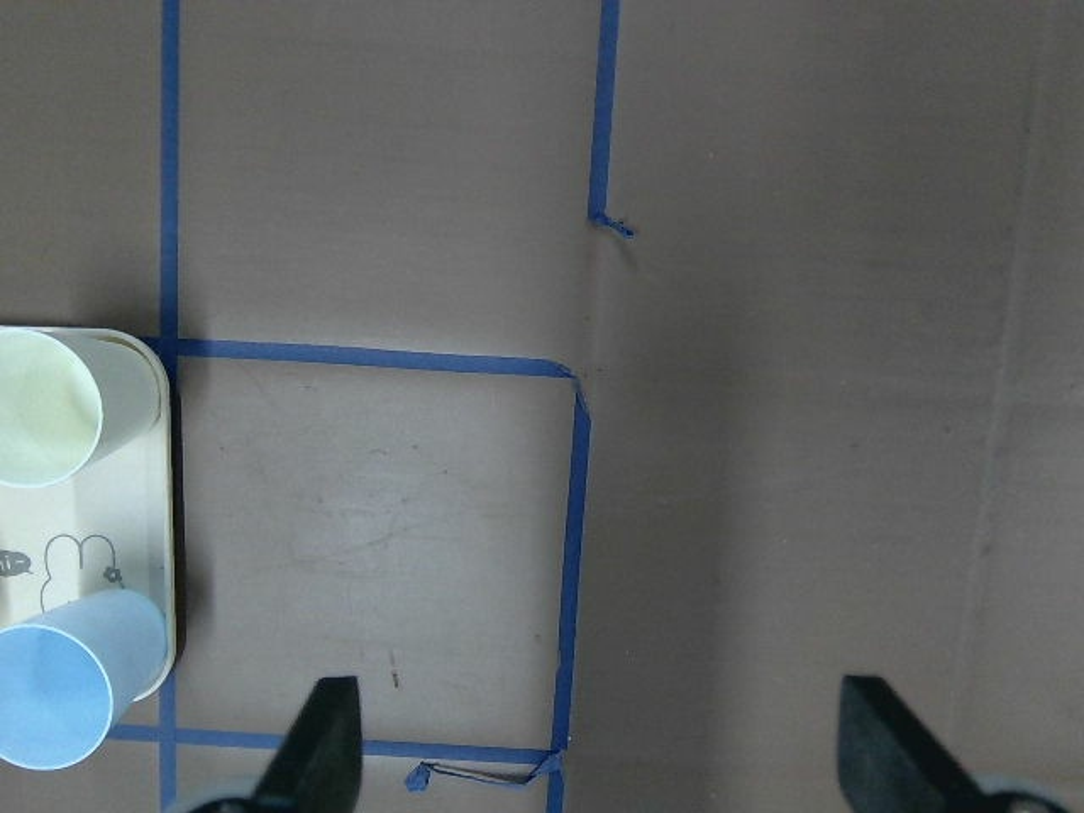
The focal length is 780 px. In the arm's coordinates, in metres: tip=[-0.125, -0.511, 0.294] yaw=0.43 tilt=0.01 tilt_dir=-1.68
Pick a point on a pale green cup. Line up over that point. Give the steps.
Pale green cup: pixel (43, 407)
Where the gripper would land: (571, 448)
Error right in the image ≈ -0.306 m
Error up in the image ≈ 0.028 m
Image right, in the arm's axes = (cos(yaw), sin(yaw)) = (cos(0.43), sin(0.43)) = (0.909, 0.417)
Image up, in the arm's axes = (-sin(yaw), cos(yaw)) = (-0.417, 0.909)
Move = error right × image right + error up × image up = -0.306 × (0.909, 0.417) + 0.028 × (-0.417, 0.909) = (-0.290, -0.102) m
Goal = tip + move = (-0.125, -0.511) + (-0.290, -0.102) = (-0.415, -0.613) m
Length of the move = √((-0.290)² + (-0.102)²) = 0.307 m
Lined up to begin with (within 0.02 m)? 0.307 ≥ 0.02, so no
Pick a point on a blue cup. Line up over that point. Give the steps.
Blue cup: pixel (60, 705)
Where the gripper would land: (571, 448)
Error right in the image ≈ -0.285 m
Error up in the image ≈ -0.134 m
Image right, in the arm's axes = (cos(yaw), sin(yaw)) = (cos(0.43), sin(0.43)) = (0.909, 0.417)
Image up, in the arm's axes = (-sin(yaw), cos(yaw)) = (-0.417, 0.909)
Move = error right × image right + error up × image up = -0.285 × (0.909, 0.417) + (-0.134) × (-0.417, 0.909) = (-0.203, -0.241) m
Goal = tip + move = (-0.125, -0.511) + (-0.203, -0.241) = (-0.328, -0.752) m
Length of the move = √((-0.203)² + (-0.241)²) = 0.315 m
Lined up to begin with (within 0.02 m)? 0.315 ≥ 0.02, so no
